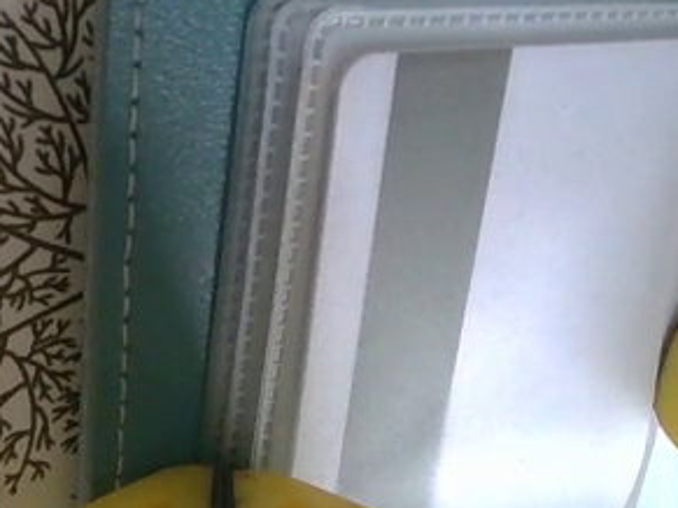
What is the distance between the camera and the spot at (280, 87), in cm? 7.8
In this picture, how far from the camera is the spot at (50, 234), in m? 0.081
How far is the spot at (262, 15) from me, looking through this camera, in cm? 7.7
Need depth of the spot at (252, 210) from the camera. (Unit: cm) 8.3
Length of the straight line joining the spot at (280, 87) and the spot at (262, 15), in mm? 6
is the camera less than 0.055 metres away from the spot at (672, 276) Nope.
